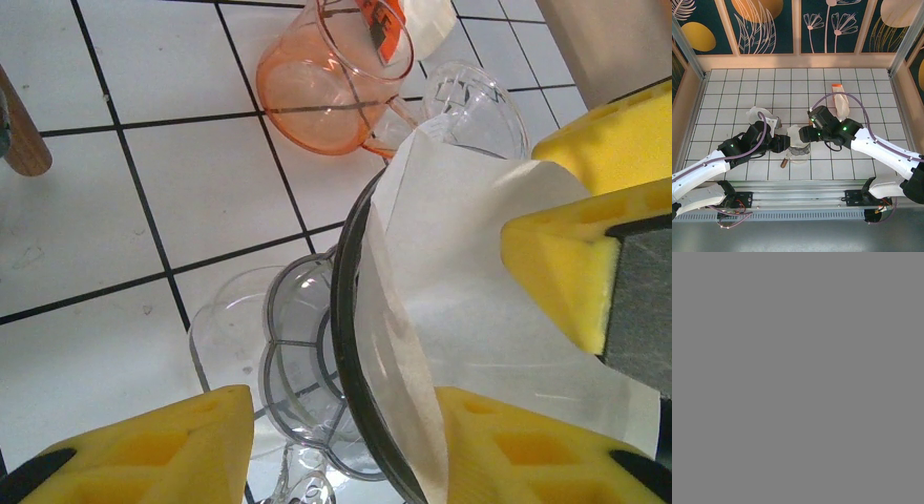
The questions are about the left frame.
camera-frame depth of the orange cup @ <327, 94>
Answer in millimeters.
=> 351 millimeters
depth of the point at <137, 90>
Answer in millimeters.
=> 275 millimeters
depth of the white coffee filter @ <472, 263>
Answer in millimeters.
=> 138 millimeters
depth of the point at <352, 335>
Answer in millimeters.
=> 108 millimeters
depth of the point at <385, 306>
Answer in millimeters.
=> 101 millimeters
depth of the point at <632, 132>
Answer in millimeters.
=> 150 millimeters
